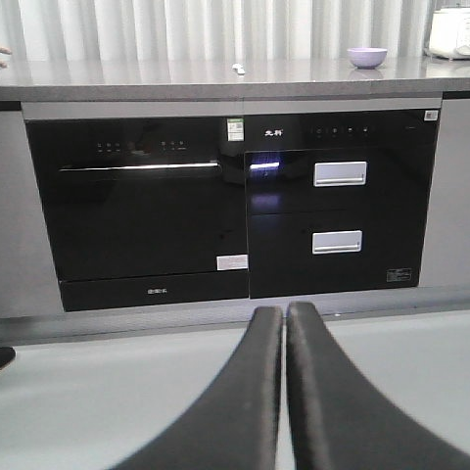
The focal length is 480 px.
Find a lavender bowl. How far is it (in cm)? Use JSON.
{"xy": [367, 58], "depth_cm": 155.0}
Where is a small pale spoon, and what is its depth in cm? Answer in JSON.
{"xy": [240, 67], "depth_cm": 157.6}
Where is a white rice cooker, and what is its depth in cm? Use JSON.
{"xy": [460, 32], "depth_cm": 175.1}
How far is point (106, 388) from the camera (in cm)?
138.4
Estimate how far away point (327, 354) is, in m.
0.09
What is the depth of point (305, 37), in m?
1.89
